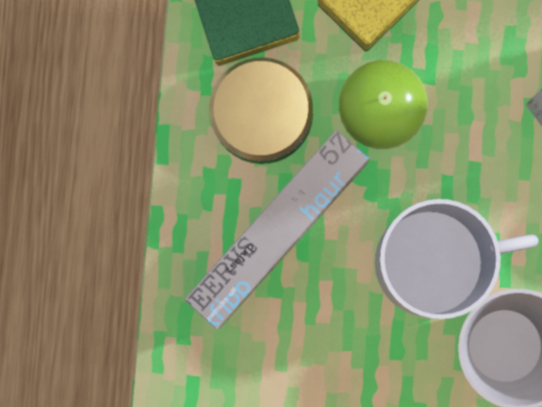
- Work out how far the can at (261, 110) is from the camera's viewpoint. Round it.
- 1.02 m.
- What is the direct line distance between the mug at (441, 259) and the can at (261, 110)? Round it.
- 0.19 m.
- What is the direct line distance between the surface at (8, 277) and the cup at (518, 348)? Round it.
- 0.99 m.
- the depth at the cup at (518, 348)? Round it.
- 1.03 m.
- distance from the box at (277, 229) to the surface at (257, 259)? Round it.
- 0.03 m.
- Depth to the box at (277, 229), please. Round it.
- 1.00 m.
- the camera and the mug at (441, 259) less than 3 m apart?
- Yes.
